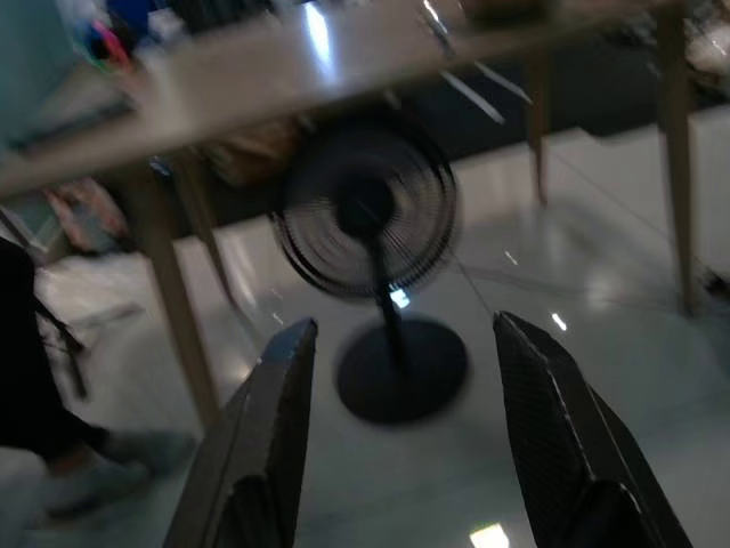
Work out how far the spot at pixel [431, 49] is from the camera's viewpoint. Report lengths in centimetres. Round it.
Estimated at 60 centimetres.
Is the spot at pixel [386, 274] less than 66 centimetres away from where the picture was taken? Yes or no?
No.
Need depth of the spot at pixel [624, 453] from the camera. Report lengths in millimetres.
Roughly 70 millimetres from the viewpoint.
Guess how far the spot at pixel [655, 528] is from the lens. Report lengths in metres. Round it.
Looks like 0.06 metres.
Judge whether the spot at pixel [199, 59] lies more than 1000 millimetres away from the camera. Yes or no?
No.
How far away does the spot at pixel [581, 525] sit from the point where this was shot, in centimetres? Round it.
Looks like 7 centimetres.
